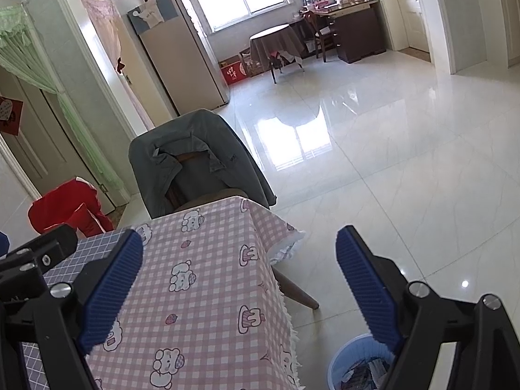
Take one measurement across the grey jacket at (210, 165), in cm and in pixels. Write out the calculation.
Actual span ≈ 55.3 cm
Edges: (139, 189), (249, 153)
Span in the image = √((249 − 139)² + (189 − 153)²) = 116 px
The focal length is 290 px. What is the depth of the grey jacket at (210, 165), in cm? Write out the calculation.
Depth = focal length × actual span ÷ span in the image = 290 × 55.3 ÷ 116 = 138.2 cm
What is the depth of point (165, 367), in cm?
37.0
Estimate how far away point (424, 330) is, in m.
0.061
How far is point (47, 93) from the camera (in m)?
2.039
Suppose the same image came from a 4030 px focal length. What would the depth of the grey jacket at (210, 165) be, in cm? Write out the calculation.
Depth = focal length × actual span ÷ span in the image = 4030 × 55.3 ÷ 116 = 1921.2 cm
